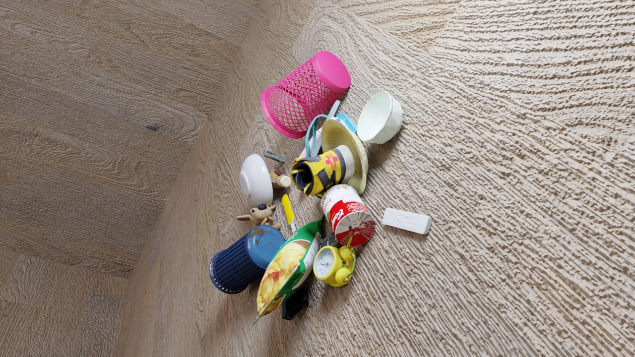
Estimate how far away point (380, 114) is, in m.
0.96
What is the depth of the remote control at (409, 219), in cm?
84.9
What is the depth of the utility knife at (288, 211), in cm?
132.0
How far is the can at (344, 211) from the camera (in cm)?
96.6
